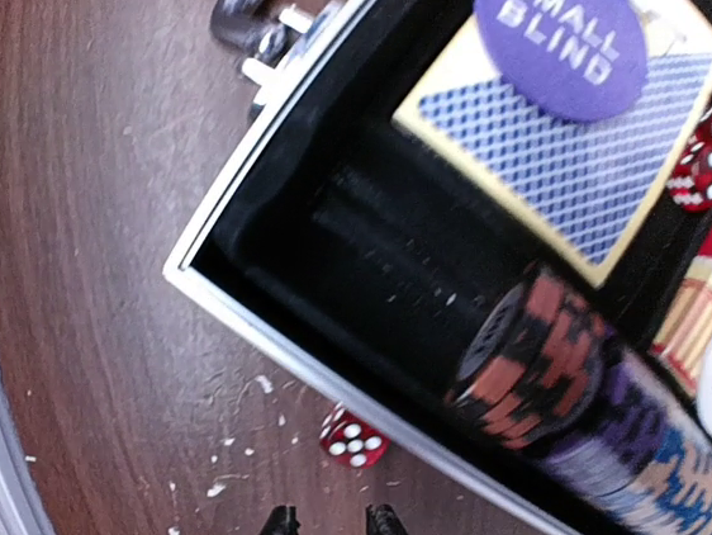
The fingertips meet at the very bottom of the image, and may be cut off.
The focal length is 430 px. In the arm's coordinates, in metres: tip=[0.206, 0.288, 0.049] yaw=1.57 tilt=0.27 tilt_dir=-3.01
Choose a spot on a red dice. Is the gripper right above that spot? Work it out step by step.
Red dice: pixel (355, 445)
Spot straight below the gripper: (336, 475)
Error right in the picture ≈ 0.005 m
Error up in the picture ≈ 0.011 m
Picture right, in the arm's axes = (cos(yaw), sin(yaw)) = (cos(1.57), sin(1.57)) = (0.001, 1.000)
Picture up, in the arm's axes = (-sin(yaw), cos(yaw)) = (-1.000, 0.001)
Move = error right · picture right + error up · picture up = 0.005 · (0.001, 1.000) + 0.011 · (-1.000, 0.001) = (-0.011, 0.005) m
Target = tip + move = (0.206, 0.288) + (-0.011, 0.005) = (0.195, 0.293) m
Distance to move = √((-0.011)² + 0.005²) = 0.012 m
Lined up (within 0.02 m)? 0.012 < 0.02, so yes
